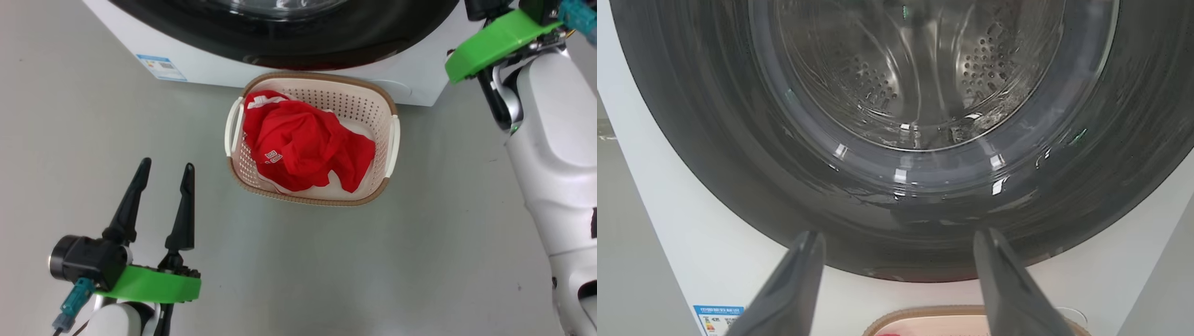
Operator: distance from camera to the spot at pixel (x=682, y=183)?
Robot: 388mm
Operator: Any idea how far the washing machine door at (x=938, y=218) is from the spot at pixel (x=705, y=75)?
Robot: 243mm
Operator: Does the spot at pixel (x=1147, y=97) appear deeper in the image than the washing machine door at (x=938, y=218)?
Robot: no
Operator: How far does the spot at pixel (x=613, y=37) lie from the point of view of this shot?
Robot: 307mm
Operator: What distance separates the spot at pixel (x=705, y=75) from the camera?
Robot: 309mm
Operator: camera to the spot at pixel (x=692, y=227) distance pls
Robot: 420mm
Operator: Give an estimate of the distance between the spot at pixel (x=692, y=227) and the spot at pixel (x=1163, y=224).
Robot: 523mm
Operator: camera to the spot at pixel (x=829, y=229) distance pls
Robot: 380mm
